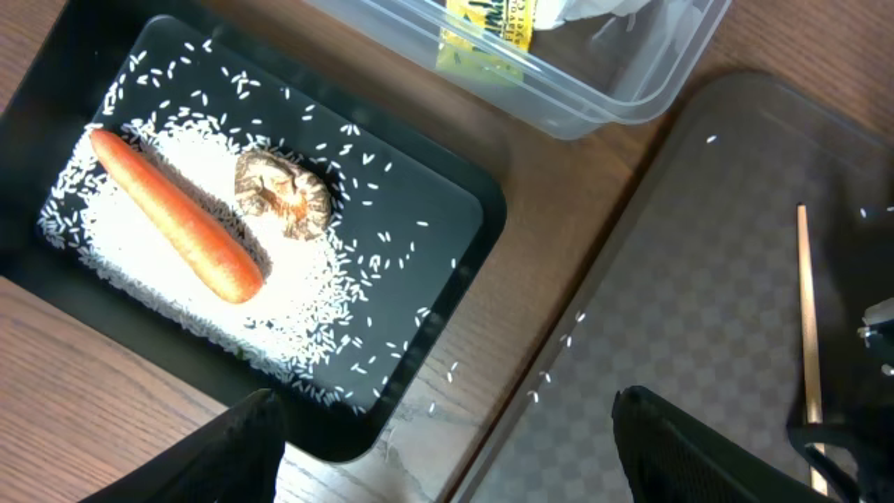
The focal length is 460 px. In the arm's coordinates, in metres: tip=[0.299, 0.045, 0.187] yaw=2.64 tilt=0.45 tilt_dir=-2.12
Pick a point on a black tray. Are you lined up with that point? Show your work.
Black tray: pixel (91, 42)
Where the gripper would land: (440, 304)
Gap right in the image ≈ -0.210 m
Gap up in the image ≈ 0.155 m
Image right, in the arm's axes = (cos(yaw), sin(yaw)) = (cos(2.64), sin(2.64)) = (-0.877, 0.481)
Image up, in the arm's axes = (-sin(yaw), cos(yaw)) = (-0.481, -0.877)
Move = gap right × image right + gap up × image up = -0.210 × (-0.877, 0.481) + 0.155 × (-0.481, -0.877) = (0.110, -0.237) m
Goal = tip + move = (0.299, 0.045) + (0.110, -0.237) = (0.409, -0.192) m
Distance to move = √(0.110² + (-0.237)²) = 0.261 m
Lined up (within 0.02 m)? 0.261 ≥ 0.02, so no
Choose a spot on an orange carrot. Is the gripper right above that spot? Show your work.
Orange carrot: pixel (221, 263)
Where the gripper would land: (440, 304)
Gap right in the image ≈ -0.128 m
Gap up in the image ≈ 0.025 m
Image right, in the arm's axes = (cos(yaw), sin(yaw)) = (cos(2.64), sin(2.64)) = (-0.877, 0.481)
Image up, in the arm's axes = (-sin(yaw), cos(yaw)) = (-0.481, -0.877)
Move = gap right × image right + gap up × image up = -0.128 × (-0.877, 0.481) + 0.025 × (-0.481, -0.877) = (0.100, -0.083) m
Goal = tip + move = (0.299, 0.045) + (0.100, -0.083) = (0.399, -0.038) m
Distance to move = √(0.100² + (-0.083)²) = 0.130 m
Lined up (within 0.02 m)? 0.130 ≥ 0.02, so no
